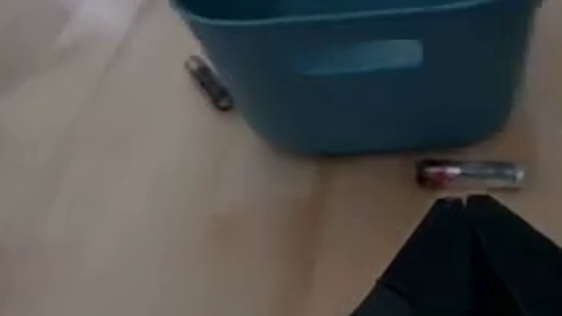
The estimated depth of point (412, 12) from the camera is 0.211 metres.
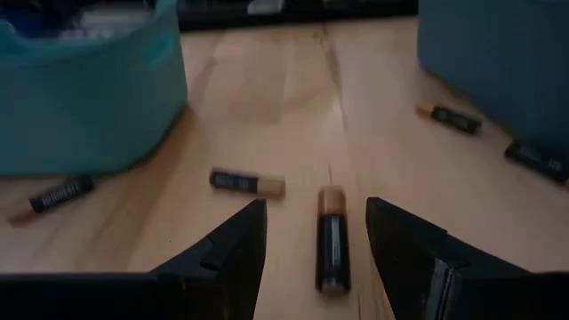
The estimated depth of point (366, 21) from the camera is 0.404 metres.
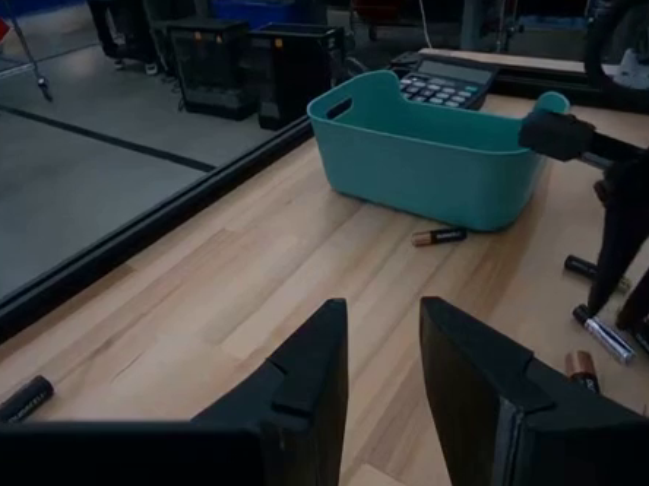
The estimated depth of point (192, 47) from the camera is 2.729 metres.
